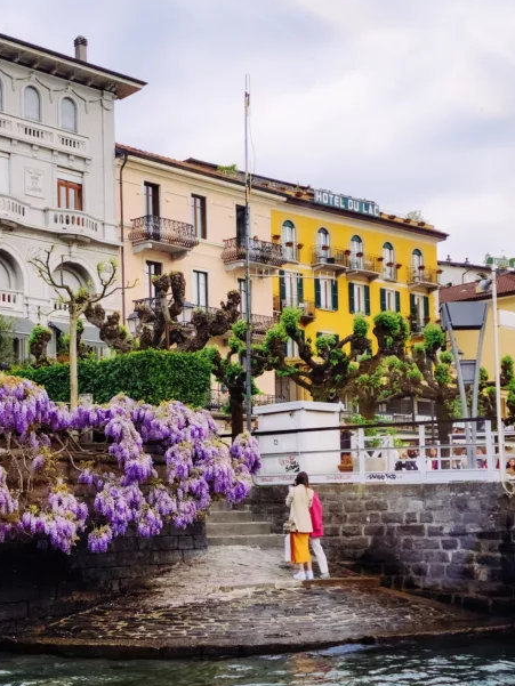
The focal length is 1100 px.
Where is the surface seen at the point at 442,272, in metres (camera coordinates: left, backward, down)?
(-9.93, -59.78, -3.78)

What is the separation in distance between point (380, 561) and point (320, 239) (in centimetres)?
3259

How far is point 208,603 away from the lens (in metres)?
16.1

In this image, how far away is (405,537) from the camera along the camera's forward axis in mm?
19012

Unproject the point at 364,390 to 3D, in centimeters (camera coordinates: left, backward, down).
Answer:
(-363, -3734, 163)

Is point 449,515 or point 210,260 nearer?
point 449,515

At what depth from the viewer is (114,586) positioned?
1724 centimetres

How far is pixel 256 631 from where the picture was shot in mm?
14386

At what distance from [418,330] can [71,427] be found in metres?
38.4

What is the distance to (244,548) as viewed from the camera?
19.7 meters

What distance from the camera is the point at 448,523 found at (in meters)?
18.5

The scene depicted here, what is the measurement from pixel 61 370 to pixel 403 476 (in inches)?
450

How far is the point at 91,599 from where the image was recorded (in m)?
16.7

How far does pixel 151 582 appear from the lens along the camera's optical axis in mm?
17507

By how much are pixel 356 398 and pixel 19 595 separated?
1055 inches

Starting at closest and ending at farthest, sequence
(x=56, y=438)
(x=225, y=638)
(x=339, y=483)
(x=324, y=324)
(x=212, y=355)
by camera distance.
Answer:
1. (x=225, y=638)
2. (x=56, y=438)
3. (x=339, y=483)
4. (x=212, y=355)
5. (x=324, y=324)

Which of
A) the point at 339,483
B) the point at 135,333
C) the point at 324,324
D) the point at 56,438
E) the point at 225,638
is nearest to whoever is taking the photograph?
the point at 225,638

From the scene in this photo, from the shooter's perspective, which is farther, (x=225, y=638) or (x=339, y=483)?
(x=339, y=483)

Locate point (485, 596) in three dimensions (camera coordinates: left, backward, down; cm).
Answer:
(-370, -1774, 410)

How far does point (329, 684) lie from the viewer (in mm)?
11581

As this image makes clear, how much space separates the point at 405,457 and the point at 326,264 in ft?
87.2

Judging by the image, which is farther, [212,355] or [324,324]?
[324,324]

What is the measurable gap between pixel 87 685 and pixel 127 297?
30927 millimetres
